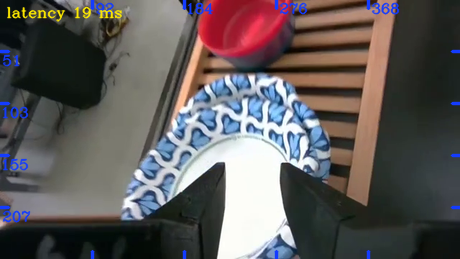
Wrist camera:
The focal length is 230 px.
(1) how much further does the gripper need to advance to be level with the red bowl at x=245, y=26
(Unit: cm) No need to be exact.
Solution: Roughly 25 cm.
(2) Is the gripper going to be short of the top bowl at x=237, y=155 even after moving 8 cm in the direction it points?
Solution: yes
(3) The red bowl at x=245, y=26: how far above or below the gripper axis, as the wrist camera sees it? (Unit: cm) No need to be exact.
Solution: Nudge it 8 cm up.
